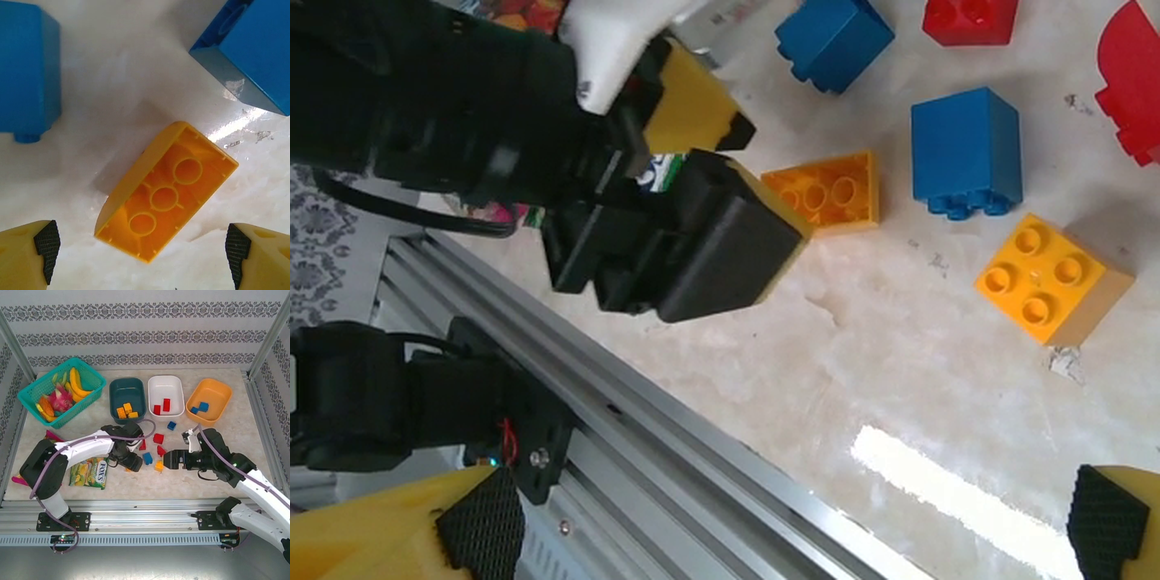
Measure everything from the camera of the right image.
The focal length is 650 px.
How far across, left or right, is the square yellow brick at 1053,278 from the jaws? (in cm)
8.1 cm right

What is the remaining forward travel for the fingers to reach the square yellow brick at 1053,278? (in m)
0.110 m

